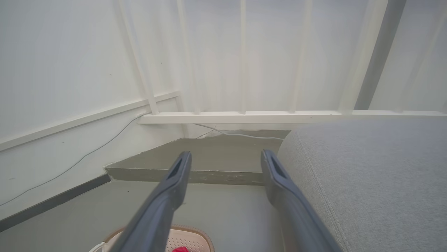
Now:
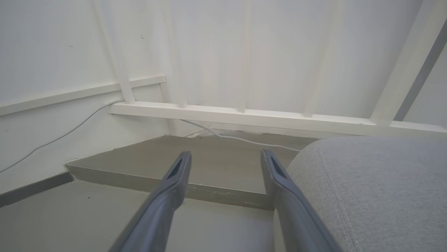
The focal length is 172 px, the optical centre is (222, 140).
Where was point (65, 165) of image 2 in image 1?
[104, 168]
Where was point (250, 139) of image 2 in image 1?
[250, 135]
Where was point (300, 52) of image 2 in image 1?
[282, 63]
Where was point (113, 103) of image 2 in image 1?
[142, 115]
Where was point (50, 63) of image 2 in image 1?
[96, 88]
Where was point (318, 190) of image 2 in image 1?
[295, 153]
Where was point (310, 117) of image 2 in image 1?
[294, 112]
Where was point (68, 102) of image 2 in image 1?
[109, 117]
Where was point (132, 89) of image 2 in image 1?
[156, 103]
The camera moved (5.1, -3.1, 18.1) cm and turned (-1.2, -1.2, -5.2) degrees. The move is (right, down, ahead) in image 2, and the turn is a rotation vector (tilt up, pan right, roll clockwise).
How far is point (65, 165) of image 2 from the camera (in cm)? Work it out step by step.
Match in image 1: (104, 168)
Lens distortion: too large to triangulate
Depth ~ 64.0 cm
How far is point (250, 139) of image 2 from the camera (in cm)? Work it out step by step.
Match in image 1: (250, 135)
Lens distortion: small
With the camera's turn undone = (250, 135) rotated by (1.2, 1.2, 5.2) degrees = (254, 134)
Disparity in y = 134 - 139 = -5 px, too small to triangulate
Depth ~ 78.9 cm
